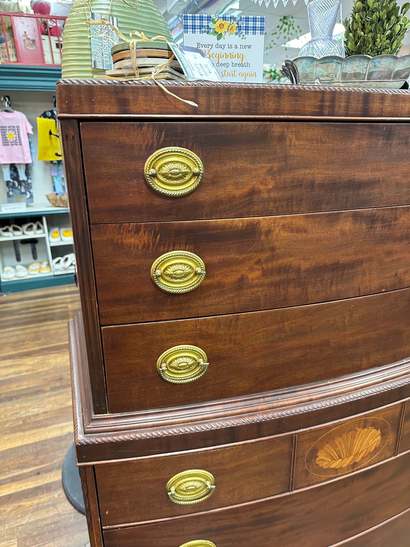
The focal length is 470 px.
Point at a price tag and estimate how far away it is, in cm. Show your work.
Position in the image: (194, 63)
Endpoints: (168, 43), (220, 81)
Span in pixels = √((220 - 168)² + (81 - 43)²) = 64 px
Actual span ≈ 9.1 cm
Depth = focal length · actual span / span in pixels = 470 · 9.1 / 64 = 66.8 cm
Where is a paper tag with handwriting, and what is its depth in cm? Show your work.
Position in the image: (103, 41)
Endpoints: (103, 15), (103, 69)
Span in pixels = 69 - 15 = 54 px
Actual span ≈ 8.9 cm
Depth = focal length · actual span / span in pixels = 470 · 8.9 / 54 = 77.5 cm
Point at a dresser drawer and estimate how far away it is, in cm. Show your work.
Position in the image: (223, 465)
Endpoints: (98, 498), (290, 463)
Span in pixels = √((290 - 98)² + (498 - 463)²) = 195 px
Actual span ≈ 31.5 cm
Depth = focal length · actual span / span in pixels = 470 · 31.5 / 195 = 75.9 cm
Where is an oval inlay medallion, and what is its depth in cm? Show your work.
Position in the image: (348, 447)
Endpoints: (307, 467), (389, 426)
Span in pixels = √((389 - 307)² + (467 - 426)²) = 92 px
Actual span ≈ 16.6 cm
Depth = focal length · actual span / span in pixels = 470 · 16.6 / 92 = 84.8 cm
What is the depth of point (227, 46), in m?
0.742
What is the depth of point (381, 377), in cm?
83.8
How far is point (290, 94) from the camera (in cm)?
65.7
